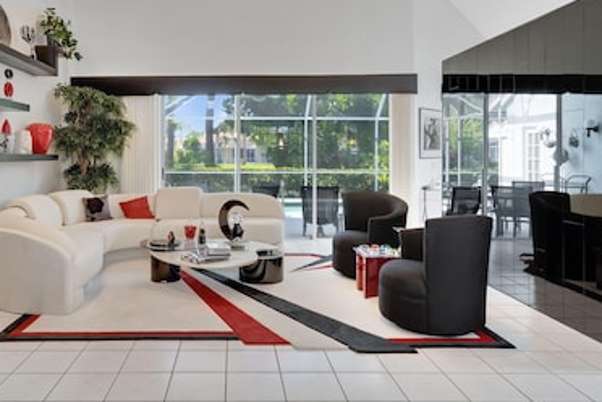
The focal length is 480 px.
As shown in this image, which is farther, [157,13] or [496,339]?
[157,13]

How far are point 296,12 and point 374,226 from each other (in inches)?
151

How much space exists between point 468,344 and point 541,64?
248 cm

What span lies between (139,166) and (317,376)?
528 cm

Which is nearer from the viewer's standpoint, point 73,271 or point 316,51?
point 73,271

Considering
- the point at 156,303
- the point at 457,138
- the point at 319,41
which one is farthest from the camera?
the point at 319,41

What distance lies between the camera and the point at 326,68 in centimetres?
764

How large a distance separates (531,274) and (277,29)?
4933 millimetres

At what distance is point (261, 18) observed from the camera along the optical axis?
7.43 m

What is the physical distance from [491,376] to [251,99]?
5663 mm

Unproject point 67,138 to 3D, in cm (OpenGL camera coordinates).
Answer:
(-335, 89, -650)

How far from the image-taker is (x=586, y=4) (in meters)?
3.97

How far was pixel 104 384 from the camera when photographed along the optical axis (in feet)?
9.93

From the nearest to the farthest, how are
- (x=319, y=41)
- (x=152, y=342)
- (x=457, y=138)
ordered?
(x=152, y=342) → (x=457, y=138) → (x=319, y=41)

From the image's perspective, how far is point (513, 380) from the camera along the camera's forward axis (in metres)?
3.46

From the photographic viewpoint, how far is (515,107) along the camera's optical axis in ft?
15.9

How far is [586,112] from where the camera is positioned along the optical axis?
4.03 m

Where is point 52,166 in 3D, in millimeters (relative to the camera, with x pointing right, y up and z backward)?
(-3691, 512, -6739)

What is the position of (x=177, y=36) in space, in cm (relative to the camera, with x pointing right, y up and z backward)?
(-197, 261, -729)

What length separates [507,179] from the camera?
5088 mm

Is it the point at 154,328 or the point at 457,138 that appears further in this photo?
the point at 457,138

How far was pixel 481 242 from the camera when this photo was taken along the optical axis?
13.3 ft

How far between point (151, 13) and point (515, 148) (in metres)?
5.51
